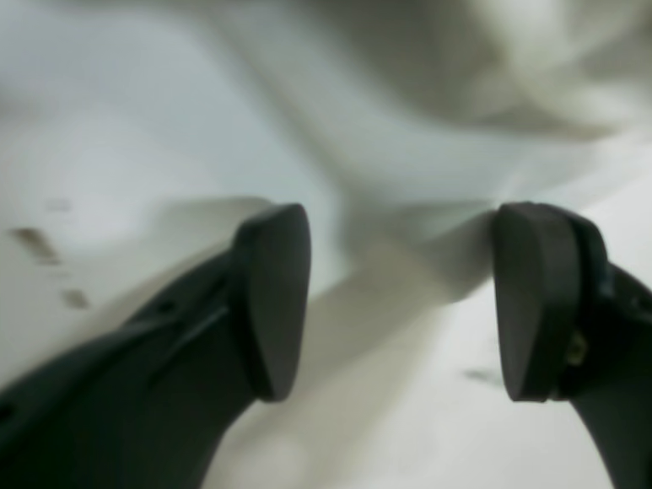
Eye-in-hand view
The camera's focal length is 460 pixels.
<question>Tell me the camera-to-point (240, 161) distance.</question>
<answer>Approximately 0.122 meters</answer>
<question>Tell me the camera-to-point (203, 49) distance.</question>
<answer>Approximately 0.120 meters</answer>
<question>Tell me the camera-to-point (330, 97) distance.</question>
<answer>Approximately 0.121 meters</answer>
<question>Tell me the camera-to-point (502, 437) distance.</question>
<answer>Approximately 0.133 meters</answer>
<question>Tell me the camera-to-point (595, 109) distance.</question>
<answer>Approximately 0.122 meters</answer>
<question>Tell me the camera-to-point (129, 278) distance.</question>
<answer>Approximately 0.125 meters</answer>
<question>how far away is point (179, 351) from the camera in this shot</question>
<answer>Approximately 0.078 meters</answer>
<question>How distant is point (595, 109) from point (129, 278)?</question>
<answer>Approximately 0.135 meters</answer>
